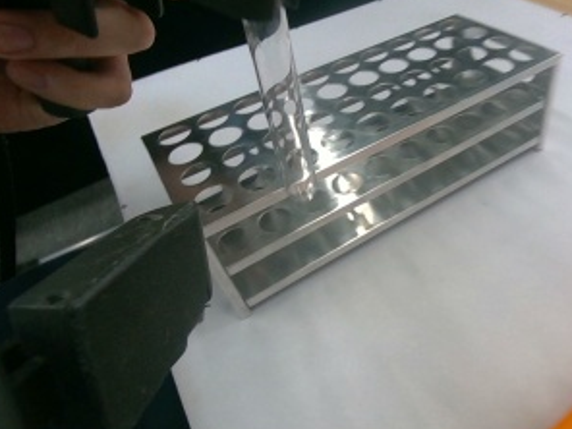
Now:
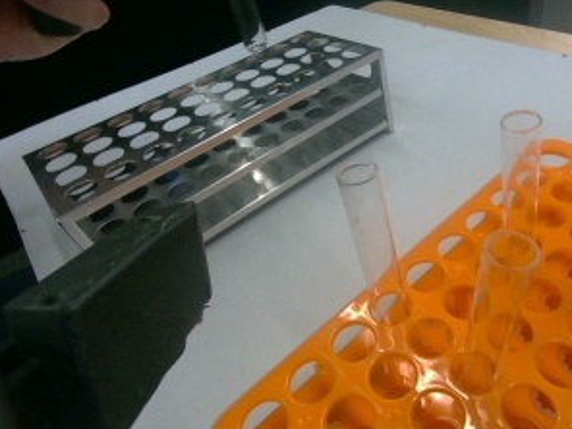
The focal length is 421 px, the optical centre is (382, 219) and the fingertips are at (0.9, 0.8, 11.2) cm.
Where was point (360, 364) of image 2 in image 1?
out of view
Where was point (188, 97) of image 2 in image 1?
[325, 85]
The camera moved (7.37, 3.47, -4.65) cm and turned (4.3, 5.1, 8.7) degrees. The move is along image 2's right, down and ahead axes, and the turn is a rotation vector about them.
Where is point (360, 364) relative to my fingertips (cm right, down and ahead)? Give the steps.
Same point in image 1: out of view, so can't triangulate
Depth ≈ 16.4 cm
Right of the camera = (x - centre x) × depth / focal length = (360 - 382) × 16.4 / 421 = -0.9 cm
Down from the camera = (y - centre y) × depth / focal length = (364 - 219) × 16.4 / 421 = 5.6 cm
Offset = (right, down, depth) - fingertips = (-0.9, 5.6, 16.4) - (0.9, 0.8, 11.2) = (-1.8, 4.8, 5.2) cm
Between the fingers? no
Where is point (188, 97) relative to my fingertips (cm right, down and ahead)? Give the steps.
Same point in image 1: (325, 85)
Lens distortion: small
Without the rotation = (325, 85) rotated by (-4.3, -5.1, -8.7) degrees = (271, 130)
Parallax in x = 271 - 188 = 83 px
Pixels from centre = 271 - 382 = -111 px
Depth = (focal length × move right - pixels from centre × move ahead) / parallax = (421 × 7.37 - (-111) × (-4.65)) / 83 = (3102.77 - 516.15) / 83 = 2586.62 / 83 = 31.2 cm
Right of the camera ≈ -14.5 cm
Down from the camera ≈ -9.1 cm
Offset = (right, down, depth) - fingertips = (-14.5, -9.1, 31.2) - (0.9, 0.8, 11.2) = (-15.4, -9.9, 20.0) cm
Between the fingers? no
